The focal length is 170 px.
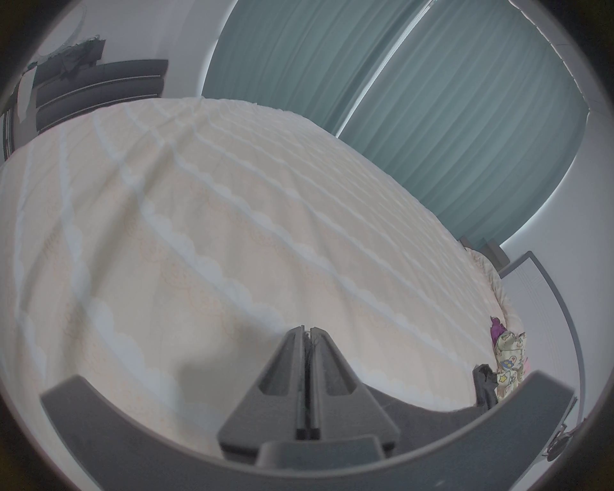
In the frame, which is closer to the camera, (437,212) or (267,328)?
(267,328)

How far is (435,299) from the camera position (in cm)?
24.6

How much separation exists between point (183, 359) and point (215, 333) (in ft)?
0.08

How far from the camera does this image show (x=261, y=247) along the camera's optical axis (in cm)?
14.6

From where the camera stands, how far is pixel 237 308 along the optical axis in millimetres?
105

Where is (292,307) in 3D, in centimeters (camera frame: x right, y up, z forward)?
(-1.1, -4.9, 12.4)

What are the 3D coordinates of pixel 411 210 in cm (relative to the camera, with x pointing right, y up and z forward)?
(39.8, 13.2, 56.2)

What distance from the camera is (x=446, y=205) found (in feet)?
3.60

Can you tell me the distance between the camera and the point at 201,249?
0.12m

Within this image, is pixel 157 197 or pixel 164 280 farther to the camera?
pixel 157 197

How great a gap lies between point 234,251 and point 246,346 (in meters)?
0.07

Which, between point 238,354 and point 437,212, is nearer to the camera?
point 238,354

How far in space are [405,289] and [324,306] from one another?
150 mm

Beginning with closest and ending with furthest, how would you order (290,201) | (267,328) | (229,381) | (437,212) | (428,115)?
(229,381), (267,328), (290,201), (428,115), (437,212)

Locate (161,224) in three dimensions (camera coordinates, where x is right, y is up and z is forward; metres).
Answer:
(-0.119, 0.017, 0.108)

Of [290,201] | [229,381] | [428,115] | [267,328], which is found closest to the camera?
[229,381]

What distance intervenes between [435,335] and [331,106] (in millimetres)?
1429

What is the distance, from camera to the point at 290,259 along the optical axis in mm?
153

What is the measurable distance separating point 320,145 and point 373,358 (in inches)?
23.41

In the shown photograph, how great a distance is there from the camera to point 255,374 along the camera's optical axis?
83 mm

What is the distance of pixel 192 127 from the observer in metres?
0.22

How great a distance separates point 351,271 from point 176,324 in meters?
0.17

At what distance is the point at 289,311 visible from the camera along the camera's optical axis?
12.2 centimetres
